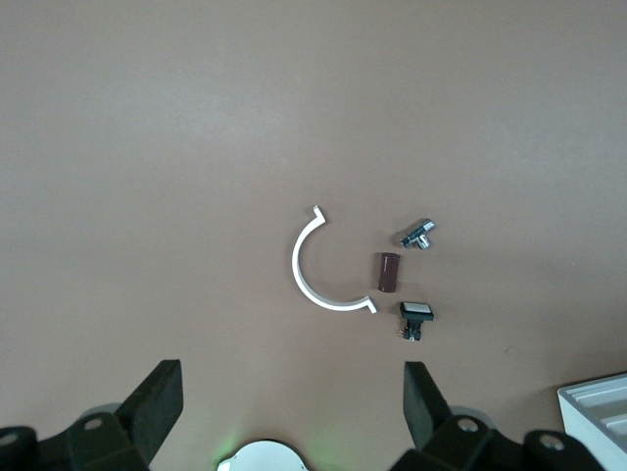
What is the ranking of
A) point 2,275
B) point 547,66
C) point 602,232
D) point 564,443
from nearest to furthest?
point 564,443
point 547,66
point 602,232
point 2,275

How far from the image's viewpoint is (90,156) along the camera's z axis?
624 mm

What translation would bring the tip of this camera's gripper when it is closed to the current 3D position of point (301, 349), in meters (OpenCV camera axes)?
(-0.017, 0.131, 0.504)

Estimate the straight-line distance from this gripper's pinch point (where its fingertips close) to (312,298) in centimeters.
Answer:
46.7

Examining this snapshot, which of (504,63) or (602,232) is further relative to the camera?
(602,232)

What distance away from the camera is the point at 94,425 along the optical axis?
103mm

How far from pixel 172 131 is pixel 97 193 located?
0.169m

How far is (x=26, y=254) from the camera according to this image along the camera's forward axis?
25.96 inches

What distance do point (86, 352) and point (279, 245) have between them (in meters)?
0.412

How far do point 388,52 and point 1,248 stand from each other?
2.400 feet

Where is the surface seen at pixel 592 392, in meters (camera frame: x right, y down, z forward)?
(0.463, 0.255, 0.632)

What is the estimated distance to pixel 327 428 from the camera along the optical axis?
0.694 m

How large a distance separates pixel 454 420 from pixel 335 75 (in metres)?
0.566

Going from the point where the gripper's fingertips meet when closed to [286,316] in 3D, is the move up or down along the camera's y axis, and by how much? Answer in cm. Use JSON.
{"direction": "down", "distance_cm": 7.0}

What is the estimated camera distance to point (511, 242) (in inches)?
24.35

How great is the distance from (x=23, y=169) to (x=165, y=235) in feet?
0.859

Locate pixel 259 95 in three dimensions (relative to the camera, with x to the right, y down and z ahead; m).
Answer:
(-0.090, -0.226, 0.595)

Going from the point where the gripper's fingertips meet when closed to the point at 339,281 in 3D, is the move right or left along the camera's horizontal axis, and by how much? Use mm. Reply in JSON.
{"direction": "right", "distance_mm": 49}

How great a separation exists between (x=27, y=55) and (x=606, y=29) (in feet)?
2.914

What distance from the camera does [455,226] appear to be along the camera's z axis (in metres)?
0.618

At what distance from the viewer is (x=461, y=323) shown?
2.121ft

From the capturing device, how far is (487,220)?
0.614m

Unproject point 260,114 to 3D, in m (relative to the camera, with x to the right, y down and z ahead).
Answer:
(-0.089, -0.198, 0.600)

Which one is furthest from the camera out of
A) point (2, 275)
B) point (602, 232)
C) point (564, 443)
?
point (2, 275)

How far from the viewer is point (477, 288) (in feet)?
2.083

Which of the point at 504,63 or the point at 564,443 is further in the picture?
the point at 504,63

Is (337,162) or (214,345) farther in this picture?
(214,345)
